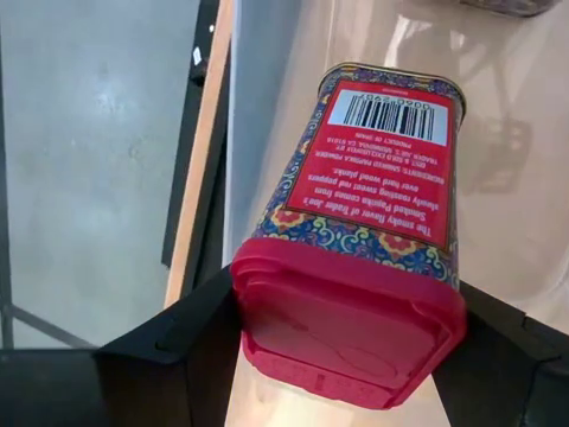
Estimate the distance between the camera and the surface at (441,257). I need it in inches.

Estimated at 2.8 in.

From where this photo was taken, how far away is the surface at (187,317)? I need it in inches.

2.8 in, roughly.

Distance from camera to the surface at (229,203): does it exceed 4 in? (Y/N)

Y.

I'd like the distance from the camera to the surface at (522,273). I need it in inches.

6.6 in.

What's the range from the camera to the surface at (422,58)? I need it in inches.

I'd say 6.1 in.

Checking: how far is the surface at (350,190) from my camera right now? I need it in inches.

3.1 in from the camera.

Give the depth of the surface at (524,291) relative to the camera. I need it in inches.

Around 6.7 in.

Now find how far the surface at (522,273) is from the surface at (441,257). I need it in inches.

Approximately 4.8 in.

